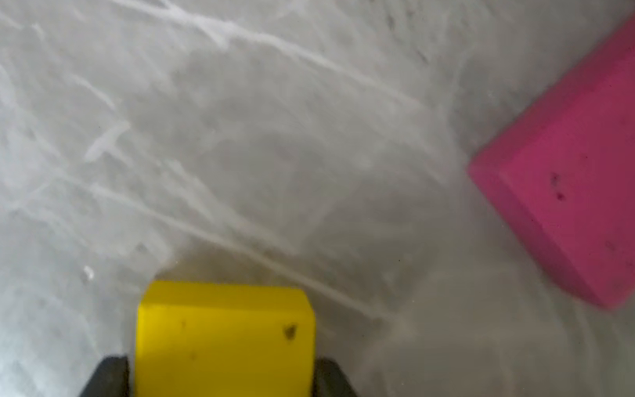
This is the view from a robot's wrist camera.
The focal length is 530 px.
- Please determine how far apart the spot at (233, 310) and the spot at (264, 256) are. Give it in mm.
- 16 millimeters
- From where this photo was taken, how far away is the spot at (233, 310), in mm?
- 94 millimeters
- Find the depth of the spot at (264, 256). Give it in mm.
- 108 millimeters
